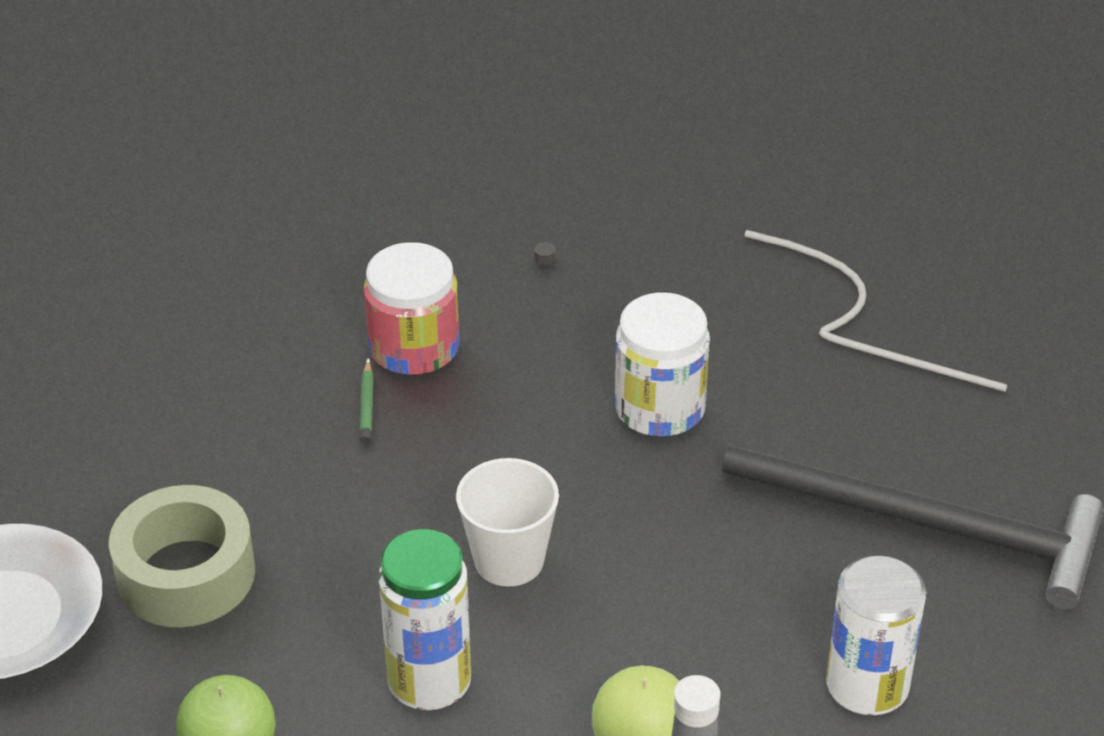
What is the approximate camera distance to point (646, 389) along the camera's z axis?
193.2 cm

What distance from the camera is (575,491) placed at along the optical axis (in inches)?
75.89

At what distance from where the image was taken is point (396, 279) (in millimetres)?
1985

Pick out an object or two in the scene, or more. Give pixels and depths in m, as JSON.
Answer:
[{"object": "can", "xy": [875, 634], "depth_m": 1.679}, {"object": "pen", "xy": [366, 404], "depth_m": 1.992}]

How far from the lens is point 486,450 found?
1.964 m

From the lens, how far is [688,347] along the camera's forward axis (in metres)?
1.908

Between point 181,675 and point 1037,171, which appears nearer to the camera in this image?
point 181,675

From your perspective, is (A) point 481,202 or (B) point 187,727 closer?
(B) point 187,727

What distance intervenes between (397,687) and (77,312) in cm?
56.9

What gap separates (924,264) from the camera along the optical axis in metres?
2.145

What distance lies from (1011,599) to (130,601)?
2.380ft

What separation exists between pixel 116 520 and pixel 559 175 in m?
0.637

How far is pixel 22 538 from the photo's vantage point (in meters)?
1.866

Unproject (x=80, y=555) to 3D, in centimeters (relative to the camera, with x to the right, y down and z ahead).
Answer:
(-39.2, 15.6, 184.8)

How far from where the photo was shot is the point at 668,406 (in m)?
1.943

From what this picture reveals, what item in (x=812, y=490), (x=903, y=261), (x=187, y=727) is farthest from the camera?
(x=903, y=261)

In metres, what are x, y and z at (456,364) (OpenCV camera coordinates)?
(-0.088, -0.003, 2.044)

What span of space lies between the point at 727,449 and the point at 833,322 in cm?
21.5
